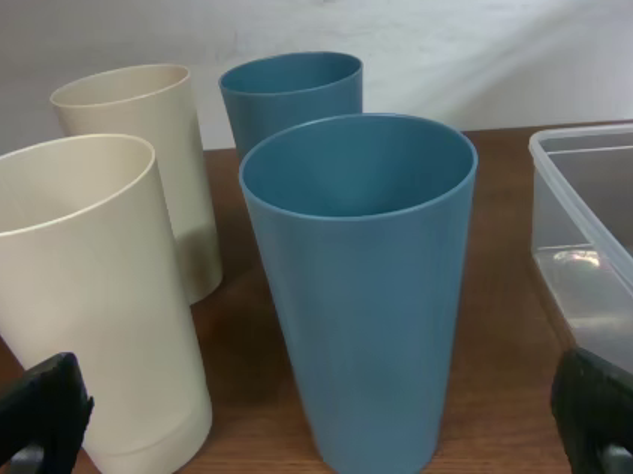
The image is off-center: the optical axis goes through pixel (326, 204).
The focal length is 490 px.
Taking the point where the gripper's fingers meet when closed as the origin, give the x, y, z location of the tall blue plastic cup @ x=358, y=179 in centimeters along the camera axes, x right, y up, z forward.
1.7, 4.6, 14.5
